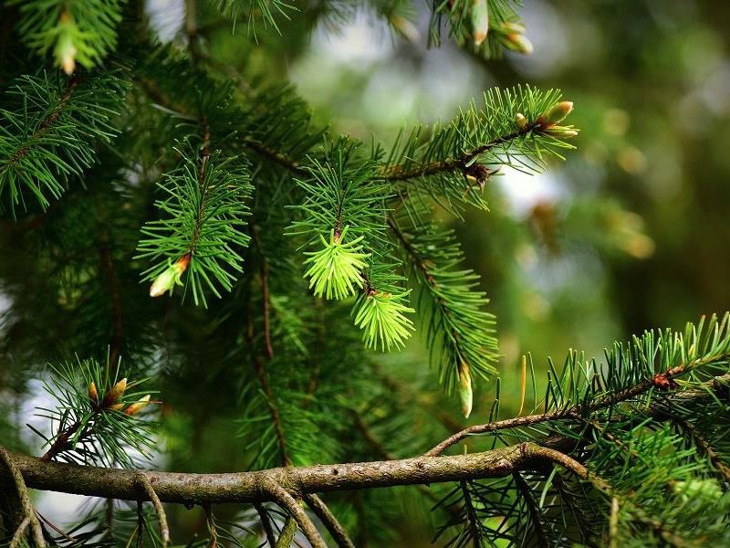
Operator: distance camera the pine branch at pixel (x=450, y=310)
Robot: 49.5 centimeters
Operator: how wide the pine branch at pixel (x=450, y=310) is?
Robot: 3.2 centimeters
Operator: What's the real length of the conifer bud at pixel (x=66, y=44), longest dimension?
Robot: 2.5 centimeters
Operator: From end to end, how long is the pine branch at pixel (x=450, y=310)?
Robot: 9.7 centimeters
